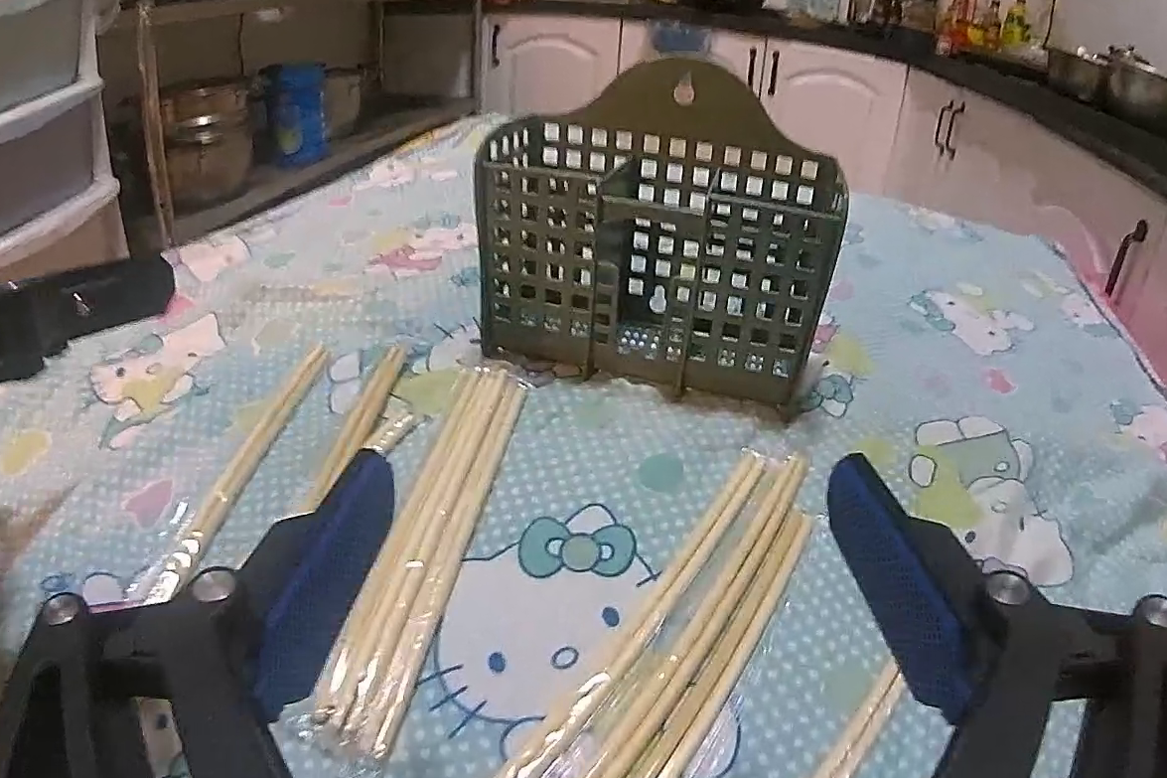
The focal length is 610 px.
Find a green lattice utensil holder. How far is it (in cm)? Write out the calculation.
Position in the image: (718, 240)
Endpoints: (476, 182), (836, 258)
Span in pixels = √((836 - 476)² + (258 - 182)²) = 368 px
Real span ≈ 17.6 cm
Distance from the camera = focal length · real span / span in pixels = 610 · 17.6 / 368 = 29.2 cm
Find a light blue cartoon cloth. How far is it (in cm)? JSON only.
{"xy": [977, 375], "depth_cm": 34.0}
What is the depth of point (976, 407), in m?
0.307
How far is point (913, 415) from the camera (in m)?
0.298
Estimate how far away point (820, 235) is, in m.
0.261
